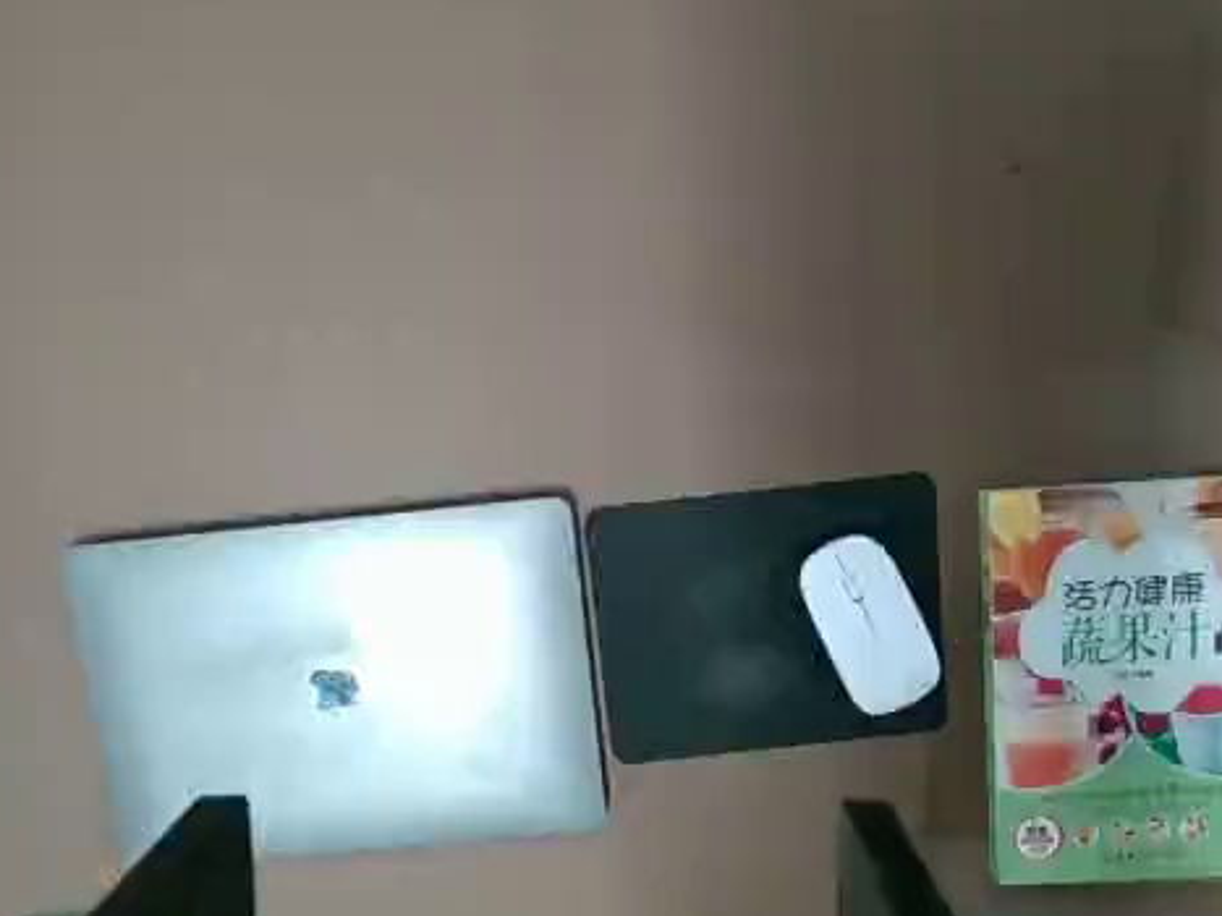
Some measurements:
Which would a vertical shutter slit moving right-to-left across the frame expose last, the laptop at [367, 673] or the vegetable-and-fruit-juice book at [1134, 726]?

The laptop.

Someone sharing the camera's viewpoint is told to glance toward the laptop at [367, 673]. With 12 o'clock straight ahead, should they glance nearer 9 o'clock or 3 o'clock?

9 o'clock.

